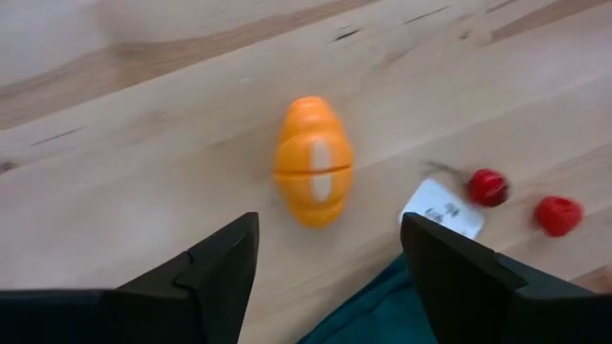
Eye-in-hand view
Q1. Reading the picture like a line of English text, which of the small white card at (434, 202) or the orange toy fruit at (313, 173) would you reach first?
A1. The orange toy fruit

Q2. The arm sets a ruler down so it separates the small white card at (434, 202) from the orange toy fruit at (313, 173). Which side of the ruler is the orange toy fruit at (313, 173) on in the image, left or right?
A2. Left

